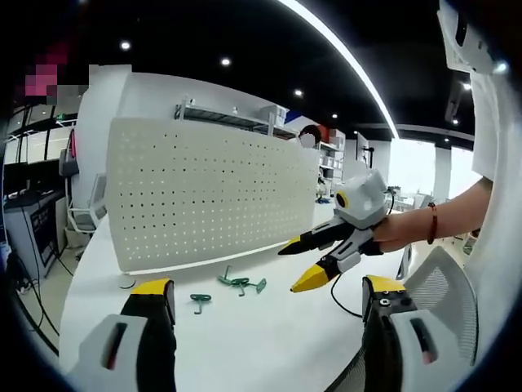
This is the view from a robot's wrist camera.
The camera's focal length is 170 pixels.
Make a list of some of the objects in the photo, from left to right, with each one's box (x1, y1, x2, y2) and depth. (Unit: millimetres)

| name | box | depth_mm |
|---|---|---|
| white pegboard | [106, 118, 319, 272] | 367 |
| green hook | [190, 294, 211, 314] | 292 |
| green hook | [231, 278, 250, 297] | 371 |

